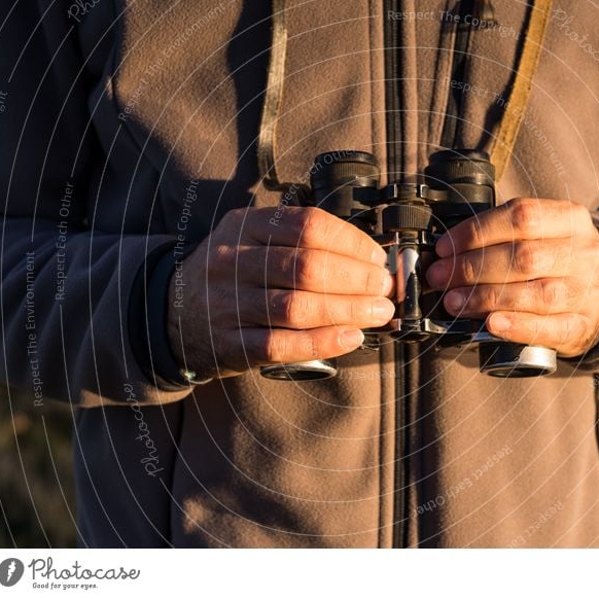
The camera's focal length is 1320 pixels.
**Give your best guess for how wide the binoculars is. I need it in inches. Round it. Just the number.**
6

**Give me the range from the camera to the binoculars. I need it in inches. Round it. Just the number.**
27

